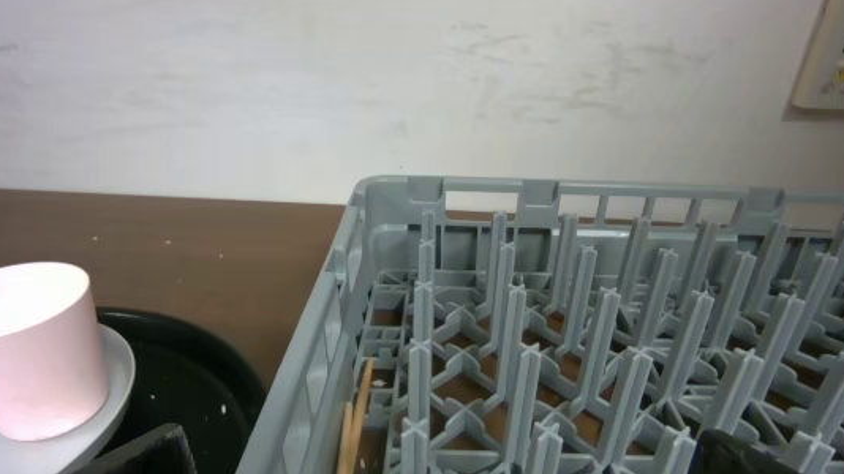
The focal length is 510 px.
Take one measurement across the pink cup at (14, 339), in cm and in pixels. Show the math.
Actual size ~ 10.1 cm
Opposite edges: (2, 267), (32, 440)
Size in pixels = sqrt((32 - 2)**2 + (440 - 267)**2) = 176 px
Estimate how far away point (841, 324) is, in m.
0.413
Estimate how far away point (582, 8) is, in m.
0.515
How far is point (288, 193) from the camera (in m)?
0.632
